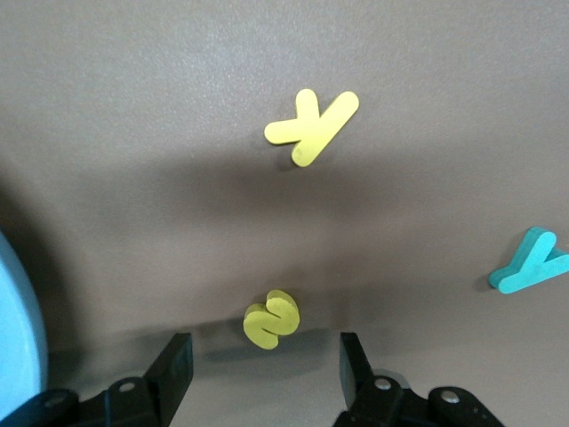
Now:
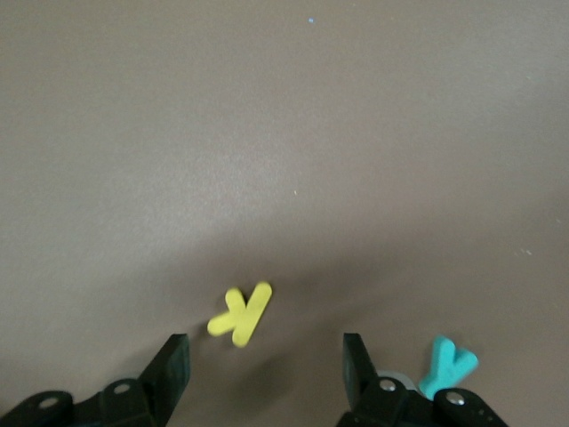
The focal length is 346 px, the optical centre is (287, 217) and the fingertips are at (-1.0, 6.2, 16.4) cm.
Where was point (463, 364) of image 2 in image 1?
[556, 264]
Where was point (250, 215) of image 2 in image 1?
out of view
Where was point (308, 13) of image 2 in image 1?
out of view
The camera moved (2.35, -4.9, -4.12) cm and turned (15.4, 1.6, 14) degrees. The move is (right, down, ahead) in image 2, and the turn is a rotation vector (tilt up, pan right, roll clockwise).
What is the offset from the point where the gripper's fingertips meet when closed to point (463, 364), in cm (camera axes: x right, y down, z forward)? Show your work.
Match in image 1: (556, 264)
Lens distortion: small
Corrected for the turn = (556, 264) rotated by (-15.4, -1.6, -14) degrees = (568, 292)
Parallax in x = 568 - 463 = 105 px
Pixels from centre = 568 - 287 = 281 px
Depth = (focal length * move right - pixels from centre * move ahead) / parallax = (346 * 2.35 - 281 * (-4.12)) / 105 = (813.1 - (-1157.72)) / 105 = 1970.82 / 105 = 18.8 cm
Right of the camera ≈ 9.7 cm
Down from the camera ≈ 8.1 cm
From the fingertips = (right, down, depth) - fingertips = (9.7, 8.1, 18.8) - (-1.0, 6.2, 16.4) = (10.7, 1.9, 2.4) cm
Between the fingers? no
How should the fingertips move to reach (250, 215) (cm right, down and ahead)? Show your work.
Match in image 1: out of view, so can't triangulate
Estimated depth ≈ 18.3 cm
Right of the camera = (x - centre x) * depth / focal length = (250 - 287) * 18.3 / 346 = -2.0 cm
Down from the camera = (y - centre y) * depth / focal length = (215 - 217) * 18.3 / 346 = -0.1 cm
From the fingertips = (right, down, depth) - fingertips = (-2.0, -0.1, 18.3) - (-1.0, 6.2, 16.4) = (-1.0, -6.3, 1.9) cm
Between the fingers? no
